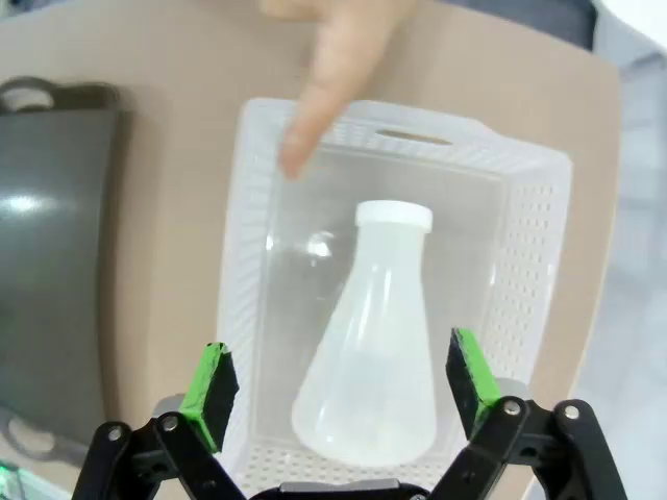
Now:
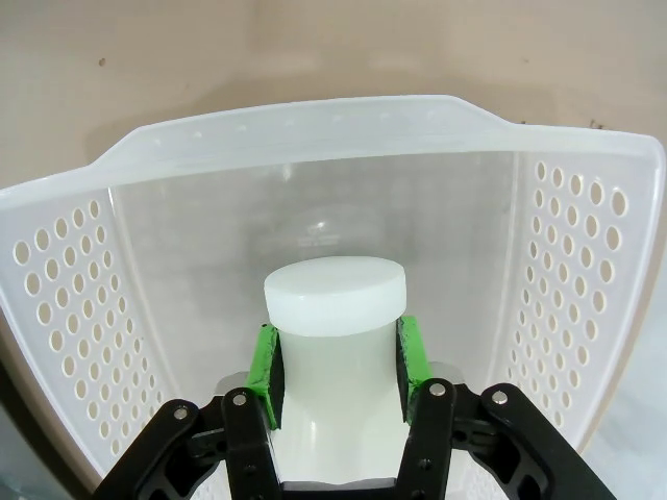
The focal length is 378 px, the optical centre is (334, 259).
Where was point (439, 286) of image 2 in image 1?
[454, 253]
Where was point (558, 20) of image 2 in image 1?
[537, 118]
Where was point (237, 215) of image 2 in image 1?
[353, 182]
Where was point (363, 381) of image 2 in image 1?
[416, 264]
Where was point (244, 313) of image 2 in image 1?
[337, 244]
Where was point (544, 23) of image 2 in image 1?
[529, 119]
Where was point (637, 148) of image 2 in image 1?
[555, 158]
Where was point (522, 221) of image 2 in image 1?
[506, 223]
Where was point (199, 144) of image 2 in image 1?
[388, 115]
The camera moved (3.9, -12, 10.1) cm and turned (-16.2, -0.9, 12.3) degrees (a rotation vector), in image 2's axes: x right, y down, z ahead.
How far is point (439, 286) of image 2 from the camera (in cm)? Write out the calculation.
Match in image 1: (454, 253)
Lens distortion: small
Corrected for the turn = (454, 253) rotated by (16.2, 0.9, -12.3) degrees = (451, 115)
Shift in y = 115 - 286 = -171 px
Pixels from centre = 115 - 259 = -144 px
Depth = (focal length × move down - pixels from centre × move ahead) / shift = (378 × (-12) - (-144) × 10.1) / (-171) = (-4536 - (-1454.4)) / (-171) = -3081.6 / (-171) = 18.0 cm
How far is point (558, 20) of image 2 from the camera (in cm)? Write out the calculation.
Match in image 1: (537, 118)
Lens distortion: too large to triangulate
Estimated depth ≈ 12.6 cm
